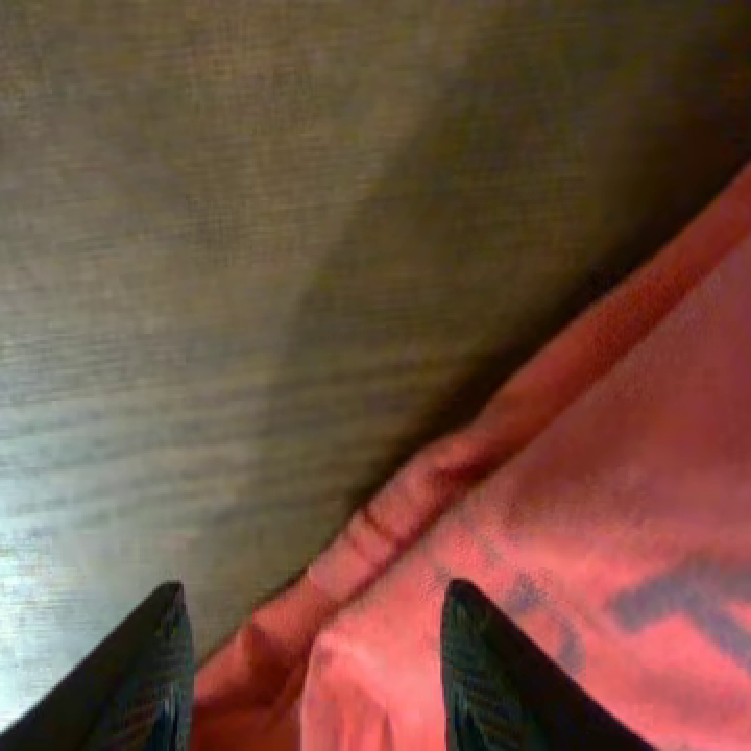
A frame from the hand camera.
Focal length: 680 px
(1) Please tell me if, in the camera image, the end effector must shift up or down to be aimed at the red cloth located at (x=720, y=414).
Solution: Up
(2) Should the TCP slide left or right to align with the red cloth located at (x=720, y=414)?
Solution: Right
